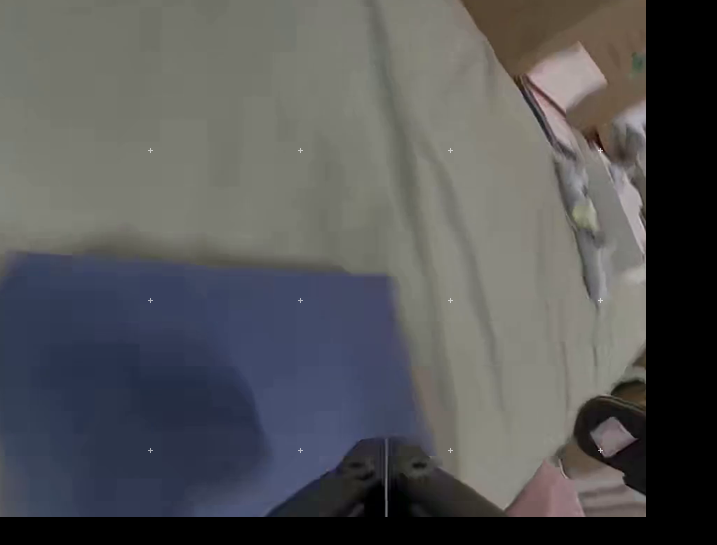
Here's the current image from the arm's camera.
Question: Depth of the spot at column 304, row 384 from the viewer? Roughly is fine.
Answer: Roughly 8 in from the viewpoint.

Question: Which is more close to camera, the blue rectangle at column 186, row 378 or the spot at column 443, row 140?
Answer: The blue rectangle at column 186, row 378 is the nearer one.

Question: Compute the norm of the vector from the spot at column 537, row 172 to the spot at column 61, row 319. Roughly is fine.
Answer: Roughly 25 in.

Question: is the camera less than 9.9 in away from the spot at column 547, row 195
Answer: no

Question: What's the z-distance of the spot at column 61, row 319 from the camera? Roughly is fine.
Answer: 6 in or so.

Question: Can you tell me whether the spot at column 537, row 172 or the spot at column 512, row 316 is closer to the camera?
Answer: It looks like the spot at column 512, row 316 is nearer.

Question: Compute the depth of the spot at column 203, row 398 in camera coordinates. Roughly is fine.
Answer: The camera is 7 in from the spot at column 203, row 398.

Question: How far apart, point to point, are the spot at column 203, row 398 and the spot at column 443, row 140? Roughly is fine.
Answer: Best guess: 14 in.

